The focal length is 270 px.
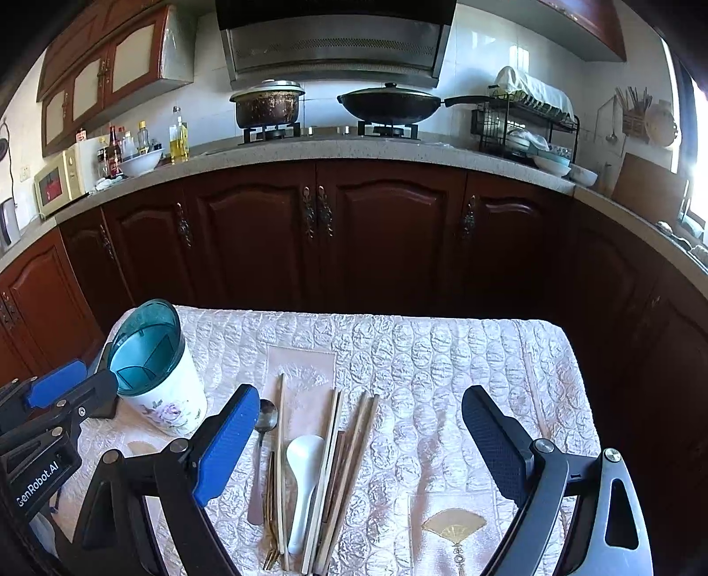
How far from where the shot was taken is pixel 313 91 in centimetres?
86.8

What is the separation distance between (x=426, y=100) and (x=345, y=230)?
49.7 centimetres

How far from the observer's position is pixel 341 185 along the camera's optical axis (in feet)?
2.12

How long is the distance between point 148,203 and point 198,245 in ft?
0.78

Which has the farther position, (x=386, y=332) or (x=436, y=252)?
(x=436, y=252)

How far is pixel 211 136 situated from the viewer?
3.122 ft

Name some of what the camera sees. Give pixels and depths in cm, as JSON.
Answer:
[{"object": "lidded steel pot", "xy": [267, 106], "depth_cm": 62.1}, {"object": "teal divided insert", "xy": [159, 376], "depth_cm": 22.4}, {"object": "thin pale chopstick", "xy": [279, 457], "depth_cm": 27.3}, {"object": "black wok", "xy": [388, 104], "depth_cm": 63.7}, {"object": "worktop", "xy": [486, 354], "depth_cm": 36.6}, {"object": "white ceramic soup spoon", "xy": [301, 479], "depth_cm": 25.5}]

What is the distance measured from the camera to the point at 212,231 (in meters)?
0.71

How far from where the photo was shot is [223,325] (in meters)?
0.39

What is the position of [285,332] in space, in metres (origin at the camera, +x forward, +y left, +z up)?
(0.384, 0.103, -0.025)

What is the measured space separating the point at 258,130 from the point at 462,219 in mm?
757

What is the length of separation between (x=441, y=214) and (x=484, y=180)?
6.39 inches

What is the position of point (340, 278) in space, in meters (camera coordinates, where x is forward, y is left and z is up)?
(0.821, 0.050, 0.111)

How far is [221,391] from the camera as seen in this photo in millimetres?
346

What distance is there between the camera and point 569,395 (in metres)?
0.30

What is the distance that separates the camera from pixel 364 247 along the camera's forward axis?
759 mm

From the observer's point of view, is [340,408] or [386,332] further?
[386,332]

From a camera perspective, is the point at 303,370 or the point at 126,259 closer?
the point at 303,370
